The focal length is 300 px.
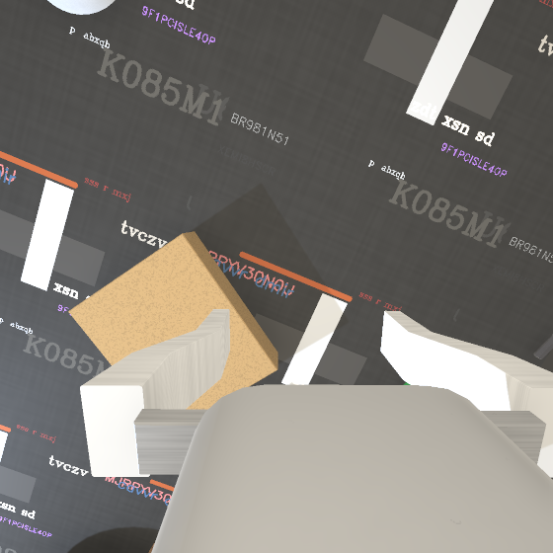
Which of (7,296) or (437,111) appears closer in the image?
(437,111)

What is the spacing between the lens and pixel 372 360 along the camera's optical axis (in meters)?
0.311

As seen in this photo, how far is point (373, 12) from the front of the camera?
0.824ft

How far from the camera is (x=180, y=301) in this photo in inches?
10.39

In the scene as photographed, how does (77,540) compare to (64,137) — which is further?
(77,540)

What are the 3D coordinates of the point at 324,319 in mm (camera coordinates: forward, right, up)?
(304, 49, -44)

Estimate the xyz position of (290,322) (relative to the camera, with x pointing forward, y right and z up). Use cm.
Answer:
(30.5, 1.5, -4.7)

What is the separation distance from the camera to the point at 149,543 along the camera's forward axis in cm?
36.2

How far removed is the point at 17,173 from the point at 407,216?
371 mm

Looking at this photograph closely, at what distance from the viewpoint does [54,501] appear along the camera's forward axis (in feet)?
1.157

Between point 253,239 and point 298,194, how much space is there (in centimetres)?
6.1

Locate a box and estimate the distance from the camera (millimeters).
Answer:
[174, 310], 266 millimeters

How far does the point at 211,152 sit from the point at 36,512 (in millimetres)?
463

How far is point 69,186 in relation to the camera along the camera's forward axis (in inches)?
11.14

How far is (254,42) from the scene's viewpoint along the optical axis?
0.844 feet

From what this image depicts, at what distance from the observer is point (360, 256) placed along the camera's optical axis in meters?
0.291

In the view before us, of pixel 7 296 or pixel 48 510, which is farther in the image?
pixel 48 510

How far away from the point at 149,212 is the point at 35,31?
17.7 cm
